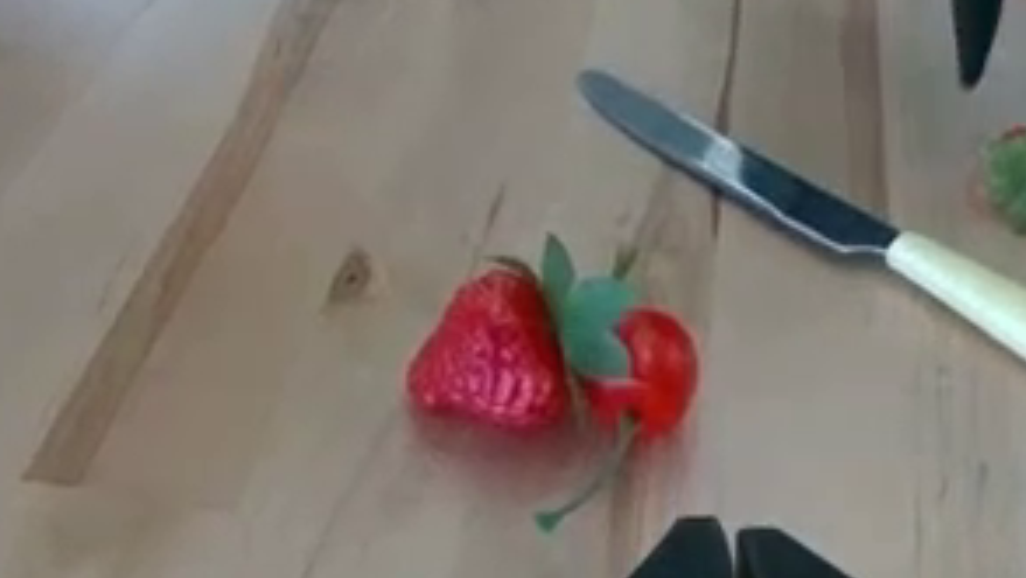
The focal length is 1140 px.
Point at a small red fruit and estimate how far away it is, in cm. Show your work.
Pixel: (484, 380)
Edge pixels: (488, 271), (488, 425)
Apparent size = 425 − 271 = 154 px
Actual size ≈ 3.1 cm
Depth = focal length × actual size / apparent size = 1140 × 3.1 / 154 = 22.9 cm
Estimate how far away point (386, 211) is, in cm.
28.1
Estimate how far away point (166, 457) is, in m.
0.23
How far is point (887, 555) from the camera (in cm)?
22.3
